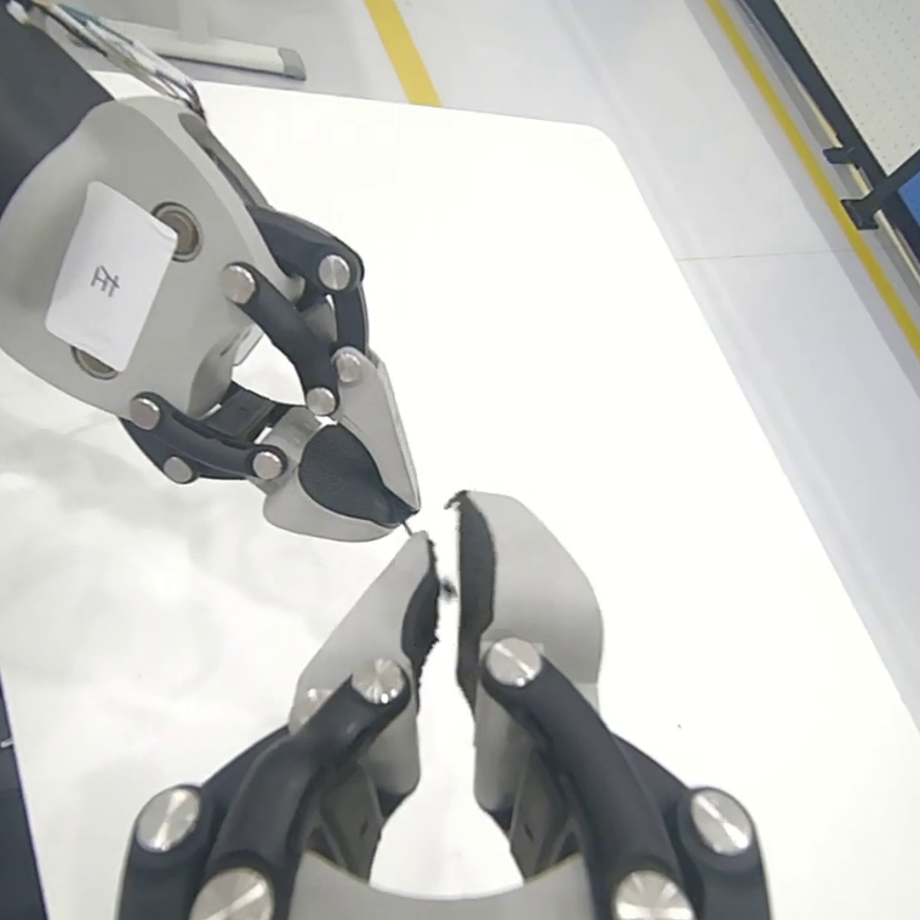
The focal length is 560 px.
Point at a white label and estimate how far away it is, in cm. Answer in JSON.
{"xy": [121, 252], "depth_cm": 12.6}
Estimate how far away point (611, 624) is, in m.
0.384
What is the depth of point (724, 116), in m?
1.872
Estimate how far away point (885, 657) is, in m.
1.345
